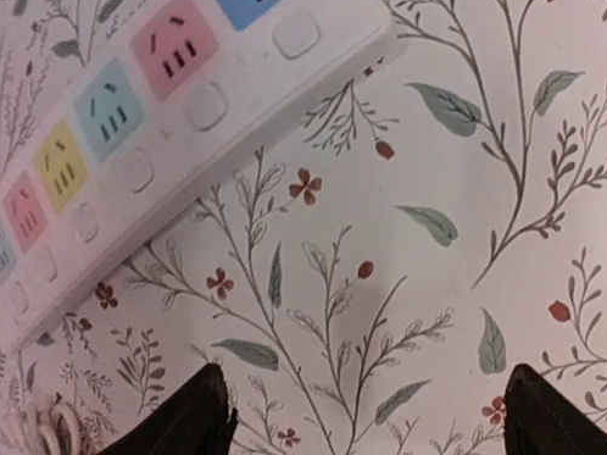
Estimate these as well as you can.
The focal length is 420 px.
### Direction in the image for moving the white power strip at <227, 60> to the floral cloth at <533, 193>? Answer up or down. Answer in JSON.
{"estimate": "down"}

### Which horizontal direction in the frame leads the floral cloth at <533, 193> to the white power strip at <227, 60>? Answer in JSON.
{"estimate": "left"}

